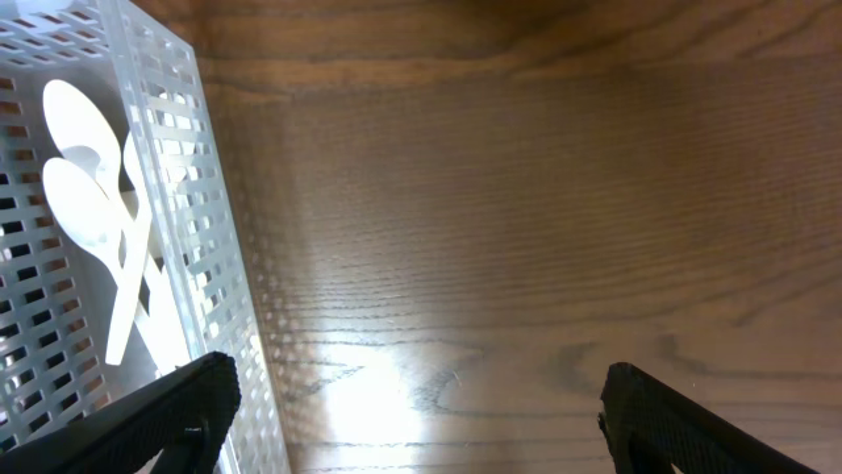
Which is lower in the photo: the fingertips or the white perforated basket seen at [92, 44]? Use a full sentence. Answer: The fingertips are lower in the photo.
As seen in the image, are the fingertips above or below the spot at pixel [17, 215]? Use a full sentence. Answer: In the image, the fingertips are below the spot at pixel [17, 215].
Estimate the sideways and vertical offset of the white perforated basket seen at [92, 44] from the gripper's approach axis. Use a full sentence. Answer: Move the gripper 179 mm to the left and 70 mm up.
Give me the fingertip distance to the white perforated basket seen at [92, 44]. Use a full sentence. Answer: Distance from the claw tips to the white perforated basket seen at [92, 44] is estimated at 264 mm.
